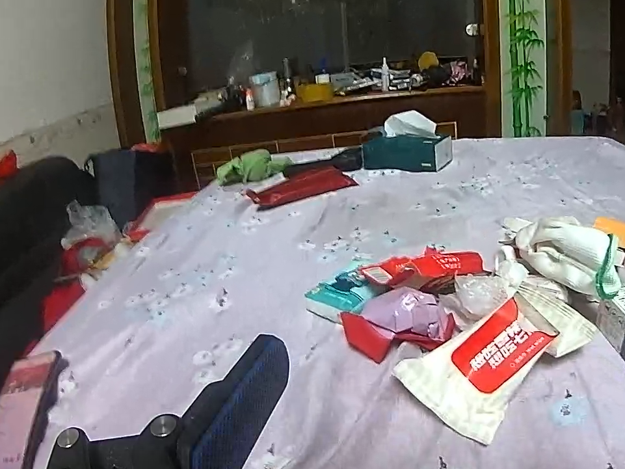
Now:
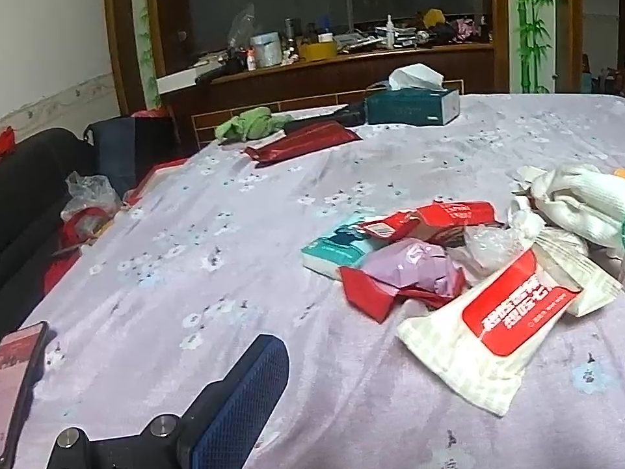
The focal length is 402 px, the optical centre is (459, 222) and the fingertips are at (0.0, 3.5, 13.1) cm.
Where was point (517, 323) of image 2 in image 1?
[501, 363]
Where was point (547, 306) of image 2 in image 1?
[527, 348]
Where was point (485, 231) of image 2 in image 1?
[473, 280]
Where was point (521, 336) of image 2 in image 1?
[504, 375]
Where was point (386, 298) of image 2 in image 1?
[384, 341]
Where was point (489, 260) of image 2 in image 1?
[476, 307]
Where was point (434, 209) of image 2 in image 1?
[427, 260]
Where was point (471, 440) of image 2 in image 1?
[460, 465]
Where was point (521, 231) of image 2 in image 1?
[506, 280]
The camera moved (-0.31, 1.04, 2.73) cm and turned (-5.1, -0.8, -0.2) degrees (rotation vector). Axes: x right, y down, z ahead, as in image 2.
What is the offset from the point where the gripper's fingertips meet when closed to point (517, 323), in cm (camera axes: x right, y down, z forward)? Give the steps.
Same point in image 1: (501, 363)
Lens distortion: small
With the camera's turn undone = (501, 363) rotated by (5.1, 0.8, 0.2) degrees = (505, 324)
Disparity in x = 505 - 517 = -12 px
Pixels from centre = 505 - 459 = 46 px
Depth = (focal length * move right - pixels from centre * move ahead) / disparity = (402 * (-0.31) - 46 * 2.73) / (-12) = (-124.62 - 125.58) / (-12) = -250.2 / (-12) = 20.8 cm
Right of the camera: about 3.1 cm
Down from the camera: about 5.4 cm
From the fingertips = (right, down, depth) - fingertips = (3.1, 5.4, 20.8) - (0.0, 3.5, 13.1) = (3.1, 1.9, 7.7) cm
Would the fingertips close on that exact spot? no
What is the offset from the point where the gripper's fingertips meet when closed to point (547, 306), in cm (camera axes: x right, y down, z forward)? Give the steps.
Same point in image 1: (527, 348)
Lens distortion: small
With the camera's turn undone = (527, 348) rotated by (5.1, 0.8, 0.2) degrees = (531, 310)
Disparity in x = 531 - 547 = -16 px
Pixels from centre = 531 - 459 = 72 px
Depth = (focal length * move right - pixels from centre * move ahead) / disparity = (402 * (-0.31) - 72 * 2.73) / (-16) = (-124.62 - 196.56) / (-16) = -321.18 / (-16) = 20.1 cm
Right of the camera = (x - centre x) * depth / focal length = (547 - 459) * 20.1 / 402 = 4.4 cm
Down from the camera = (y - centre y) * depth / focal length = (306 - 222) * 20.1 / 402 = 4.2 cm
From the fingertips = (right, down, depth) - fingertips = (4.4, 4.2, 20.1) - (0.0, 3.5, 13.1) = (4.4, 0.7, 7.0) cm
Would the fingertips close on that exact spot? no
